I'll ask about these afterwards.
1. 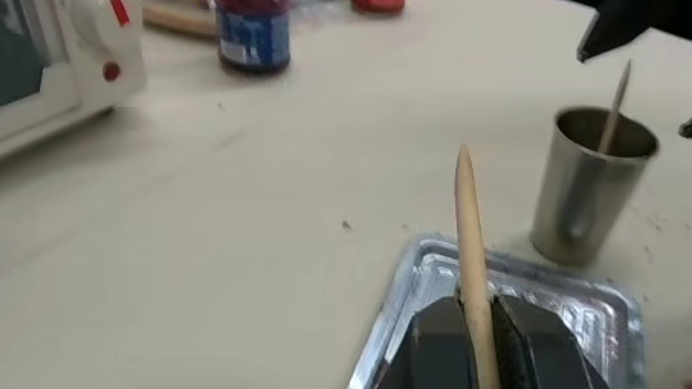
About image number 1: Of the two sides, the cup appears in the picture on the right.
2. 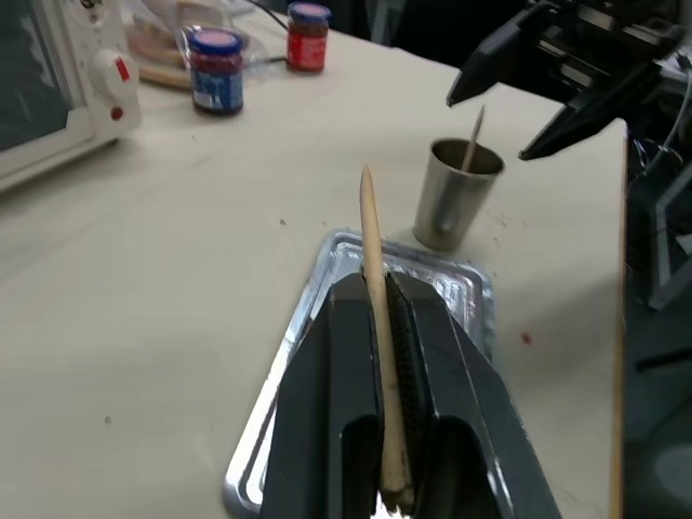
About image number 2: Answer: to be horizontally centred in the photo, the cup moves left.
